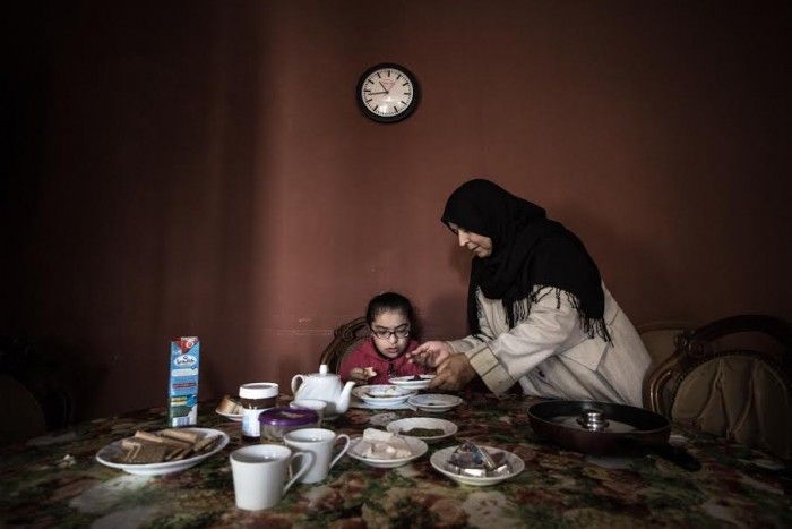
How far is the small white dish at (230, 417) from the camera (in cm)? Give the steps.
Edge pixels: (215, 414), (242, 416)
True span ≈ 7.9 cm
Span in the image = √((242 − 215)² + (416 − 414)²) = 27 px
Focal length ≈ 450 px
Distance = focal length × true span ÷ span in the image = 450 × 7.9 ÷ 27 = 131.7 cm
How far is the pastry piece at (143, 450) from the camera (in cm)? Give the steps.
Edge pixels: (124, 449), (169, 449)
True span ≈ 9.1 cm
Span in the image = 169 − 124 = 45 px
Distance = focal length × true span ÷ span in the image = 450 × 9.1 ÷ 45 = 91.0 cm
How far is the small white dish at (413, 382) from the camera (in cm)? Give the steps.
Edge pixels: (387, 381), (432, 378)
True span ≈ 16.1 cm
Span in the image = √((432 − 387)² + (381 − 378)²) = 45 px
Distance = focal length × true span ÷ span in the image = 450 × 16.1 ÷ 45 = 161.0 cm
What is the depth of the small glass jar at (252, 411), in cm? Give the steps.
Edge pixels: (258, 382), (258, 438)
True span ≈ 13.6 cm
Span in the image = 438 − 382 = 56 px
Distance = focal length × true span ÷ span in the image = 450 × 13.6 ÷ 56 = 109.3 cm
